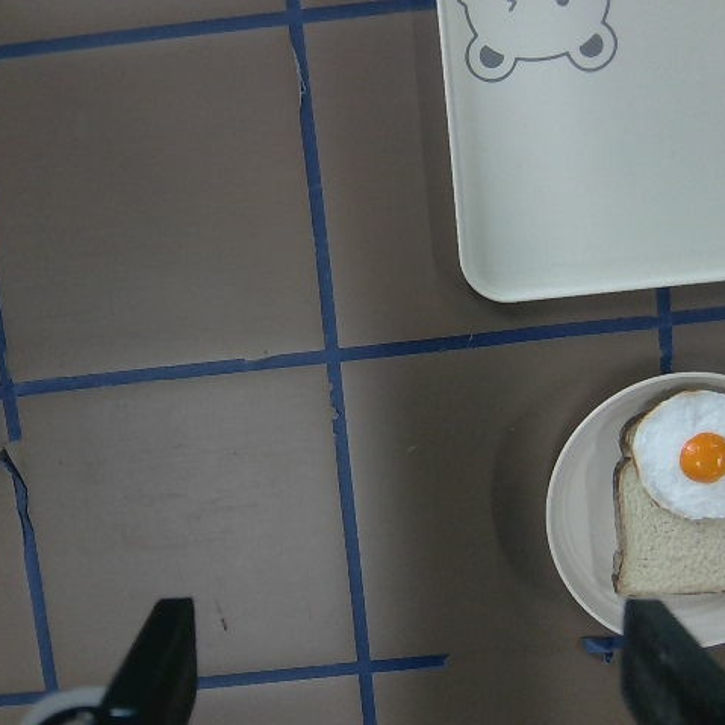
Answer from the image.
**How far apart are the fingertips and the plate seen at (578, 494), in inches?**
15.3 in

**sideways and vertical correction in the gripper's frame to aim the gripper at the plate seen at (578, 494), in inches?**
right by 6.2 in and down by 3.0 in

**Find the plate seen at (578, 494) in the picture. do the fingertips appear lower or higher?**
lower

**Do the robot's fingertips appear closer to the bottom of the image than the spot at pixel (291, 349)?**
yes

